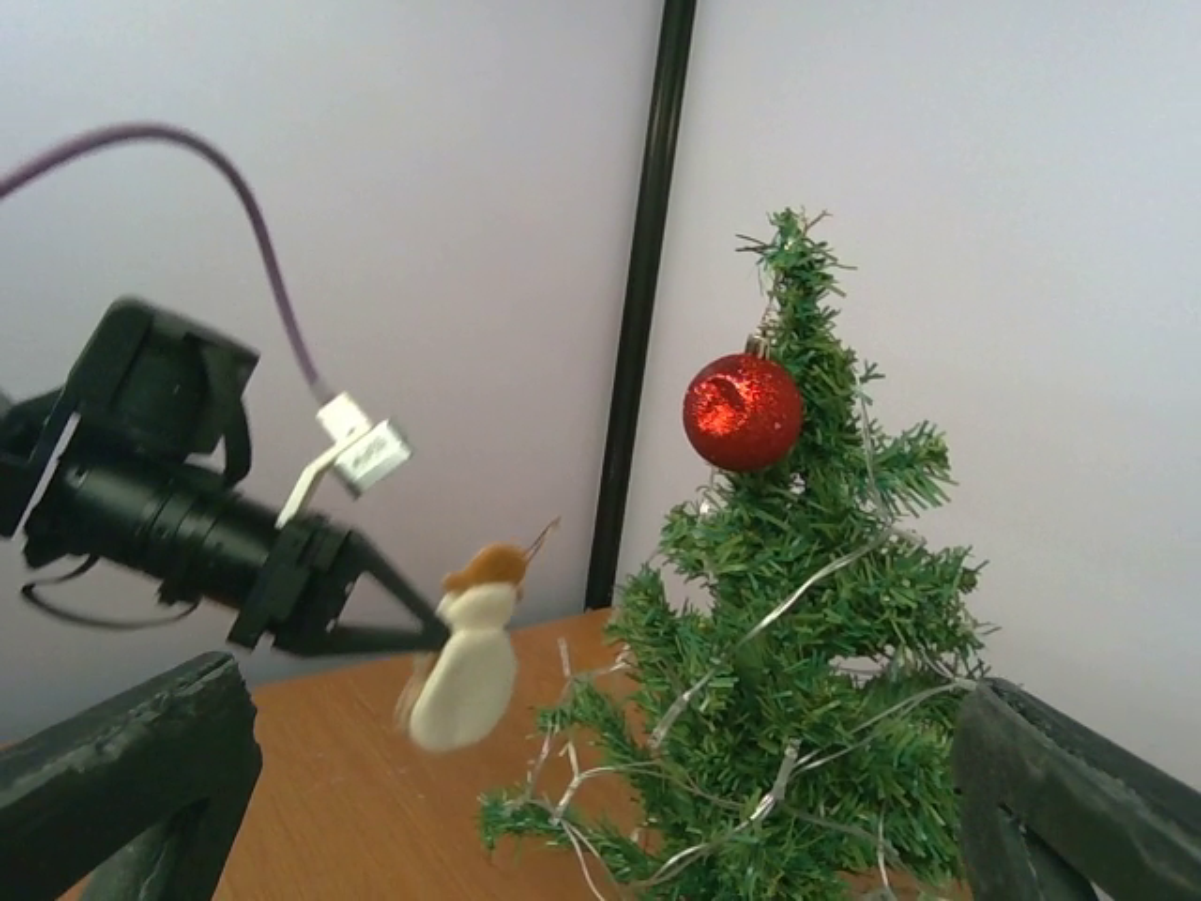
### If the camera turned away from the tree @ (x=845, y=684) by mistake, from which edge of the view would the tree @ (x=845, y=684) leave, left or right?
right

### Taking max over x of the image's centre point and the tree @ (x=845, y=684), which would be picked, the centre or the object?
the object

